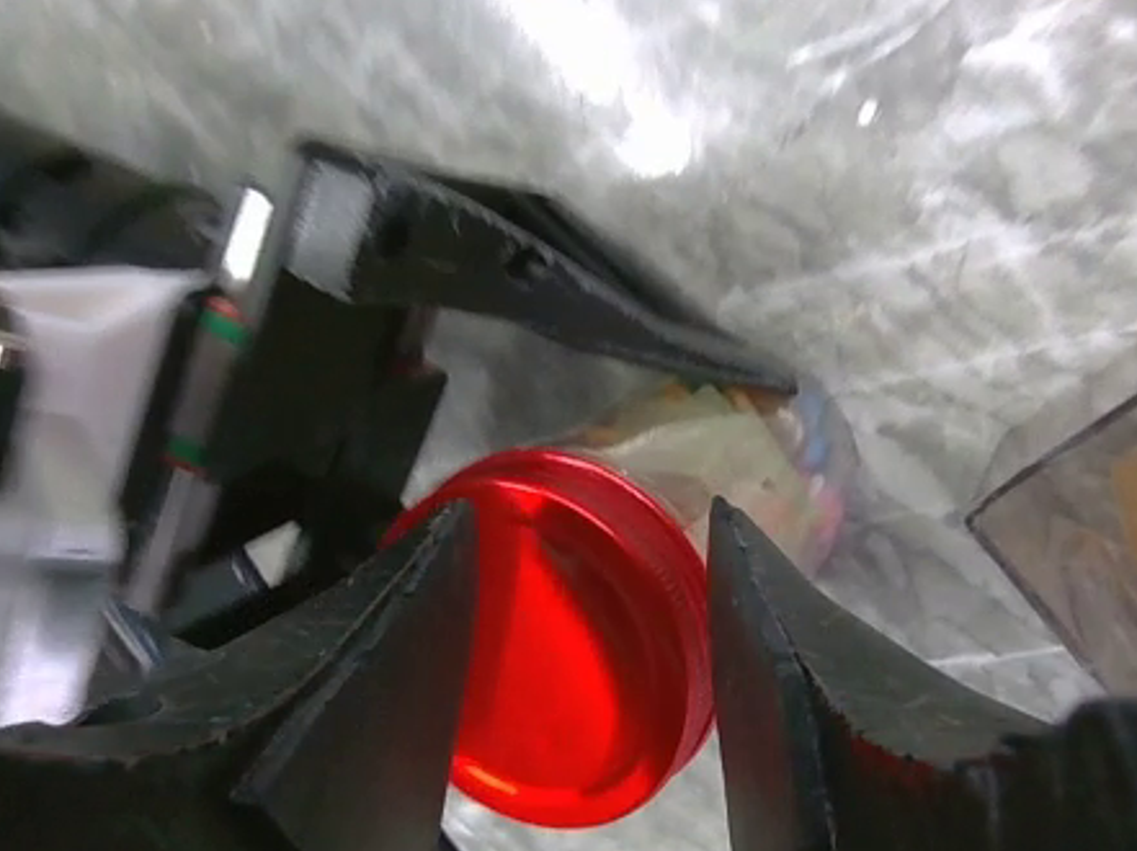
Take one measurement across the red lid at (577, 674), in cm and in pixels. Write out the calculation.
True size ≈ 6.2 cm
Endpoints: (523, 450), (613, 818)
Apparent size = √((613 − 523)² + (818 − 450)²) = 379 px
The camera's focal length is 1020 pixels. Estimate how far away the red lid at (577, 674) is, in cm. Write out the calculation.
Distance = focal length × true size ÷ apparent size = 1020 × 6.2 ÷ 379 = 16.7 cm
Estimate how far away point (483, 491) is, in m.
0.165
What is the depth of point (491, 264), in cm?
18.9
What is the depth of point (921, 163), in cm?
23.9
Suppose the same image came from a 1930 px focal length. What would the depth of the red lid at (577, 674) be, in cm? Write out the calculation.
Distance = focal length × true size ÷ apparent size = 1930 × 6.2 ÷ 379 = 31.6 cm
